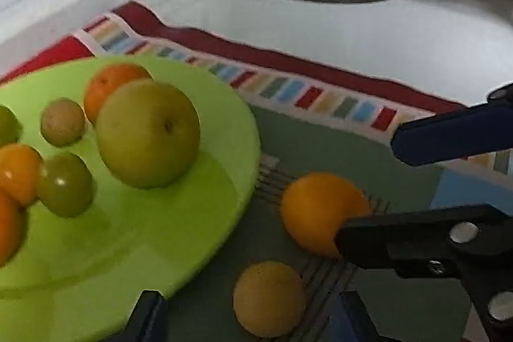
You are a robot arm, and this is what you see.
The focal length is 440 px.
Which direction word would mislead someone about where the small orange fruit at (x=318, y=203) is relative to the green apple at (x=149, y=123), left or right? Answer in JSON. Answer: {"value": "left"}
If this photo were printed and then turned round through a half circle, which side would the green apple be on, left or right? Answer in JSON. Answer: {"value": "right"}
